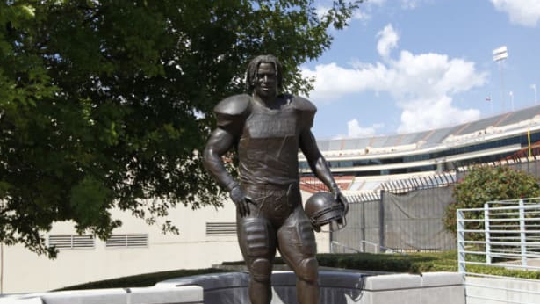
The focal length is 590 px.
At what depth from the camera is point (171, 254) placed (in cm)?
2123

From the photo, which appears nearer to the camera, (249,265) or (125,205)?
(249,265)

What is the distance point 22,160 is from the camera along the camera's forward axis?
29.1 ft

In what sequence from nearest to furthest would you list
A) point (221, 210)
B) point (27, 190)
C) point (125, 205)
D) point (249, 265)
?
point (249, 265) < point (27, 190) < point (125, 205) < point (221, 210)

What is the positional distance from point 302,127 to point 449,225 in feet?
38.2

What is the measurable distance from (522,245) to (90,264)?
1507 cm

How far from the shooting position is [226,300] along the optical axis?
6168 mm

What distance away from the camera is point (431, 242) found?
64.0 feet

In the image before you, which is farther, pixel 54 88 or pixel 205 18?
pixel 205 18

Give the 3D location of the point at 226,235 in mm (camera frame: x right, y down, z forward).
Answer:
(-1669, 3185, 22310)

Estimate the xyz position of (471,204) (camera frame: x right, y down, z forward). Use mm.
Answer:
(5120, 1325, 15002)

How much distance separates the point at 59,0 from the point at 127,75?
246 centimetres

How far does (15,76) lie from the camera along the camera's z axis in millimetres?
7629

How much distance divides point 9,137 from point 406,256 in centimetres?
1063

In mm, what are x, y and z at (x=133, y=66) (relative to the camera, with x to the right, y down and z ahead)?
(-2078, -1299, 8909)

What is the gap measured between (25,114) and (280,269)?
28.4 feet

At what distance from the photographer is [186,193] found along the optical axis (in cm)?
1135

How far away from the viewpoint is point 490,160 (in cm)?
7444

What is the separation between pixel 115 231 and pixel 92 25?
41.5 ft

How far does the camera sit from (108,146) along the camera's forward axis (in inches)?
358

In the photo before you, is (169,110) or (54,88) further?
(169,110)

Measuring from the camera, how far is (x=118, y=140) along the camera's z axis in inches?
360

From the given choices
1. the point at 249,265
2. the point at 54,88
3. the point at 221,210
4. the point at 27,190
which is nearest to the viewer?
the point at 249,265
